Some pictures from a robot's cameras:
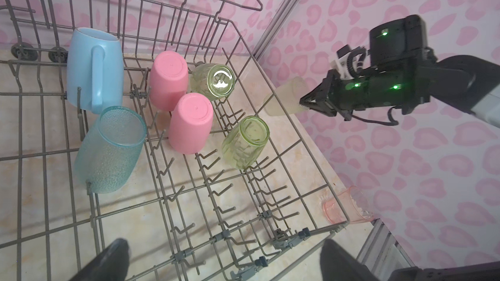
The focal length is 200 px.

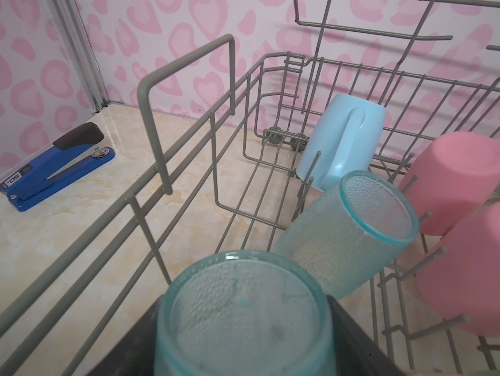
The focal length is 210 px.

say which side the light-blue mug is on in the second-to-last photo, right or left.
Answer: left
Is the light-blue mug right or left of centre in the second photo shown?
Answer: right
